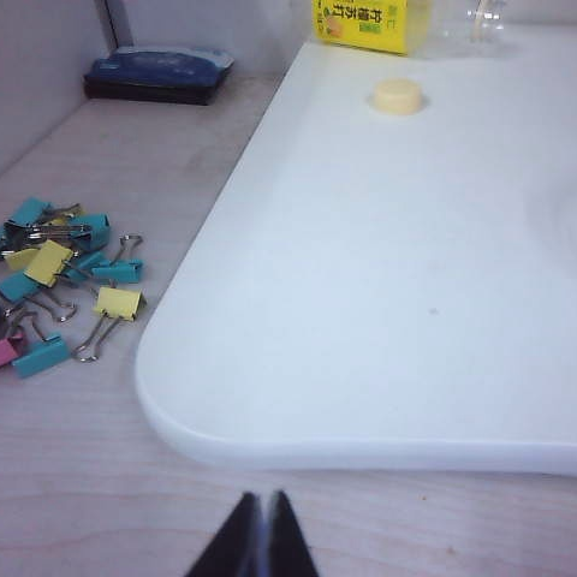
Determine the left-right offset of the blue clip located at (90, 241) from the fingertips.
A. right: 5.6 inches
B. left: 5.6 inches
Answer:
B
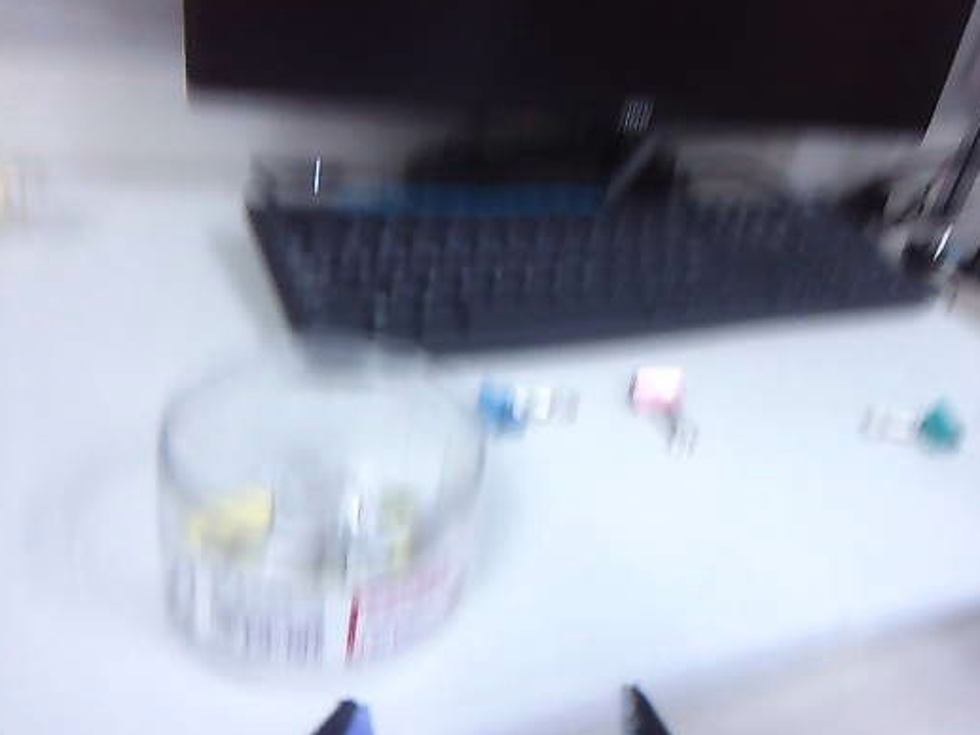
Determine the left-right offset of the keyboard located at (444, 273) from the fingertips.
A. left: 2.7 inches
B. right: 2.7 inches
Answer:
A
